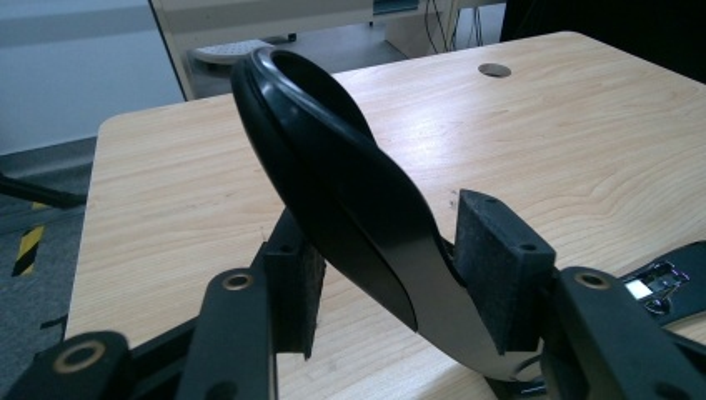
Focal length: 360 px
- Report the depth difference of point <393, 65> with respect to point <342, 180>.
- 49.6 cm
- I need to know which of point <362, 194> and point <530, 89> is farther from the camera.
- point <530, 89>
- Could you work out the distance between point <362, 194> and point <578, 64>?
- 64.9 cm
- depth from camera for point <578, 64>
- 56.7 cm
